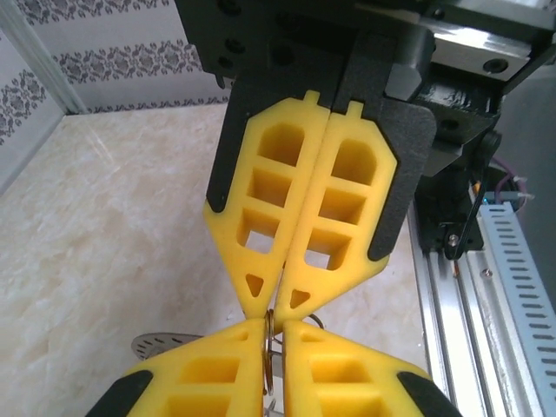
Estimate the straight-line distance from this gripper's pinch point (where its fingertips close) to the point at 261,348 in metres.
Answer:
0.020

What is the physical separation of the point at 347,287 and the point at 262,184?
0.122ft

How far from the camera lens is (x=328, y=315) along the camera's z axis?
387 millimetres

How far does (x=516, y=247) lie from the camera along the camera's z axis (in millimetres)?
400

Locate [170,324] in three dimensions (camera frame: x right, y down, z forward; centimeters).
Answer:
(-12.3, 13.7, 41.2)

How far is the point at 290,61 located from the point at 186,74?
0.716 m

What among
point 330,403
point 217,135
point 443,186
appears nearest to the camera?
point 330,403

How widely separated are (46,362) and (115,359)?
9.0 cm

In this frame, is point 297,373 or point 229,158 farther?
point 229,158

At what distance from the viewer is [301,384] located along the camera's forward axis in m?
0.061

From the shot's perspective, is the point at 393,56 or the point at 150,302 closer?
the point at 393,56

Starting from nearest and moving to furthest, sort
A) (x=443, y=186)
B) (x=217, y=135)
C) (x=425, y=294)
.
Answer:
1. (x=425, y=294)
2. (x=443, y=186)
3. (x=217, y=135)

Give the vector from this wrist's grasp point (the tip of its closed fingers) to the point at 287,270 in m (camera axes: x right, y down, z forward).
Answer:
(0.004, -0.018, 0.001)

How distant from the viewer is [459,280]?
1.280ft

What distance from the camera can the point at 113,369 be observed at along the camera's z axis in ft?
1.272

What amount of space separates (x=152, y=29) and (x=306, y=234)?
727 mm

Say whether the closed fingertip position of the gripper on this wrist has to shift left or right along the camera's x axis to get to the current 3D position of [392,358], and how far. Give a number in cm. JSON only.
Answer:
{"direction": "right", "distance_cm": 2.4}

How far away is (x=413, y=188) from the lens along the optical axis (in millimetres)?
89

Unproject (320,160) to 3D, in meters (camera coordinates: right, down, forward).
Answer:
(0.012, -0.013, 0.089)

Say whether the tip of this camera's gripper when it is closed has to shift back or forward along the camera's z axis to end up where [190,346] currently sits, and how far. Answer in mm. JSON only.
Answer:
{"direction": "back", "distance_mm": 19}

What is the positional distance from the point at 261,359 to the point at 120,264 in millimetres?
465

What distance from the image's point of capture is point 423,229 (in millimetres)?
427

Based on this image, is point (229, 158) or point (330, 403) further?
point (229, 158)

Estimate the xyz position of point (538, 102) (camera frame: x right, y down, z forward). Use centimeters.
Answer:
(42.9, -17.5, 54.5)

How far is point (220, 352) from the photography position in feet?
0.238

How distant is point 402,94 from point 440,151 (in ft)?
0.163

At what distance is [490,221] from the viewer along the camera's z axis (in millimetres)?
427
